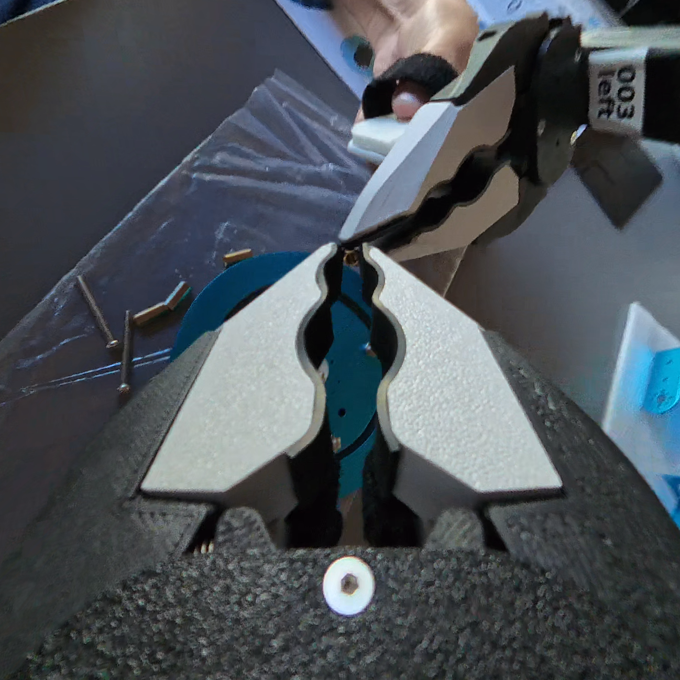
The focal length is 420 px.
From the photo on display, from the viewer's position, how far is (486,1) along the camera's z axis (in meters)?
0.365

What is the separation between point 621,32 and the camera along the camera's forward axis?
0.185 meters

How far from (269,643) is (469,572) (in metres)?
0.024

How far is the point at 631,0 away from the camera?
799 mm

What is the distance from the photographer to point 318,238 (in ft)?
0.825

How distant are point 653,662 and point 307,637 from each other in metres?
0.036

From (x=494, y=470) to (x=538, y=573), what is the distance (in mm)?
17

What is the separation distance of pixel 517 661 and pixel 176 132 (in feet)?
0.860

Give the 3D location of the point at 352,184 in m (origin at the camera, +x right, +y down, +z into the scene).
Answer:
(0.009, -0.104, 0.269)

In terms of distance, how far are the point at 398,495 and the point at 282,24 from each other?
0.322 metres

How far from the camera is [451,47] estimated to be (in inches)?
8.14

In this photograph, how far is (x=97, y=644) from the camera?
0.164 ft

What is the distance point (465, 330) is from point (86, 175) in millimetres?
208

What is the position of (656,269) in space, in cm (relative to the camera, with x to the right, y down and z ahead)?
(30.4, -7.0, 38.7)

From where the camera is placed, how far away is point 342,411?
0.211 m

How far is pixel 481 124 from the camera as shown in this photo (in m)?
0.159

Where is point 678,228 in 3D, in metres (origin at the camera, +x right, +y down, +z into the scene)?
(0.360, -0.121, 0.422)

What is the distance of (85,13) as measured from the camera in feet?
0.733
